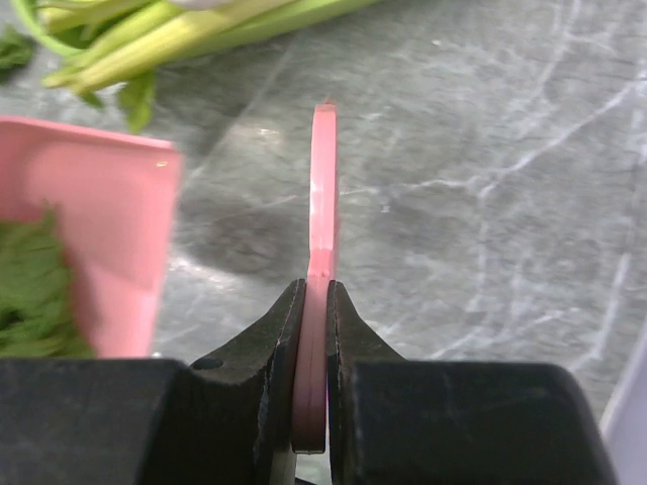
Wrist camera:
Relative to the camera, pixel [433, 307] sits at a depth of 0.371 meters.
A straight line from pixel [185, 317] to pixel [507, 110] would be 0.355 meters long.
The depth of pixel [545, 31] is 0.343 meters.
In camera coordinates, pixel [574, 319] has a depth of 0.365 meters.
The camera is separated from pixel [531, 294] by 0.365 meters.
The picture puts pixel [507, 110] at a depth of 0.351 meters.
